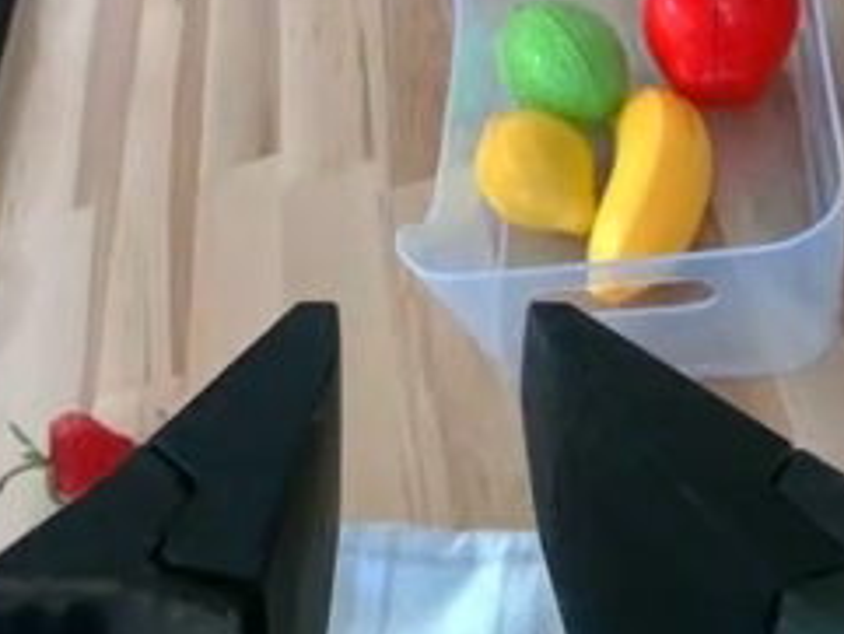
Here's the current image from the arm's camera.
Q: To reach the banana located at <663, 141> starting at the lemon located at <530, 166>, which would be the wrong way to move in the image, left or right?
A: left
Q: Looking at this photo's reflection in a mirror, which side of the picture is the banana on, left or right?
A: left
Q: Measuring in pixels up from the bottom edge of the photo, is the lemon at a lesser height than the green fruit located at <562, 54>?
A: yes
